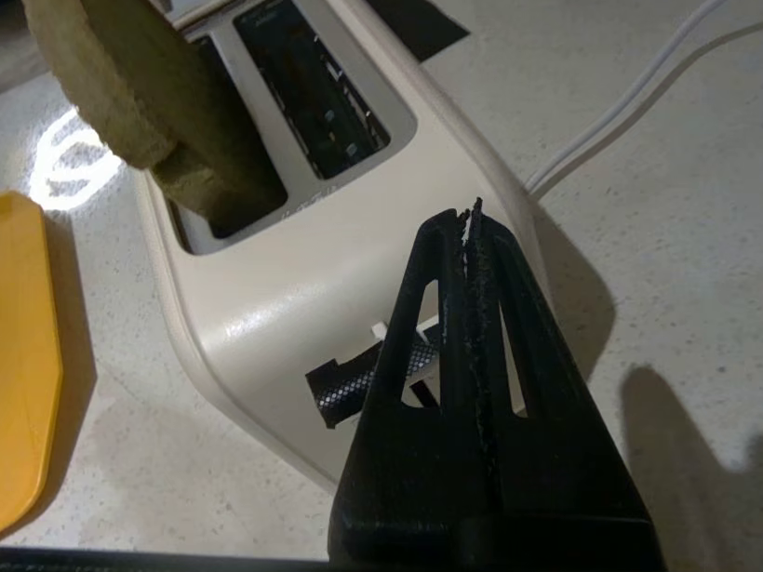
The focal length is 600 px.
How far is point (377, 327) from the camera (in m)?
0.190
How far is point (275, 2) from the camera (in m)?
0.289
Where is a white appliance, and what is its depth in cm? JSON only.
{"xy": [275, 294], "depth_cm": 19.2}
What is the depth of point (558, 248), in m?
0.365
